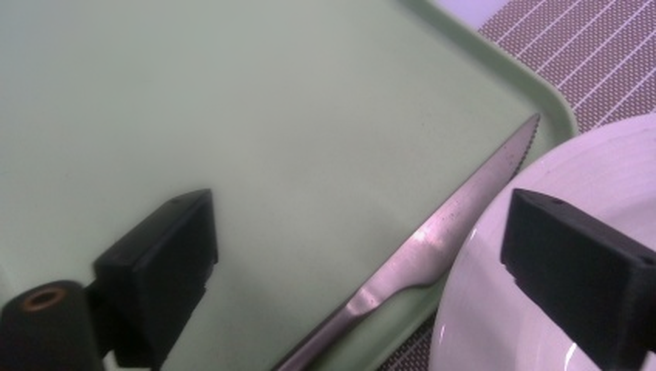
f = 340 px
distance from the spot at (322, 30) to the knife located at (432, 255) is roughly 13.8 cm
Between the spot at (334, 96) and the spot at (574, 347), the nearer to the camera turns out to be the spot at (574, 347).
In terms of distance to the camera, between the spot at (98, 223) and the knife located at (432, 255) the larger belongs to the spot at (98, 223).
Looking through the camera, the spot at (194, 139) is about 18.3 cm away.
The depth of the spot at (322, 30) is 19.3 cm.
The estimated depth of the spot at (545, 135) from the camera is 16.1 cm.
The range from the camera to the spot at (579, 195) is 12.4 cm.
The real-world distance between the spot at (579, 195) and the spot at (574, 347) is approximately 5.8 cm.
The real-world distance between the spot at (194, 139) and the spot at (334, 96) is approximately 8.0 cm.
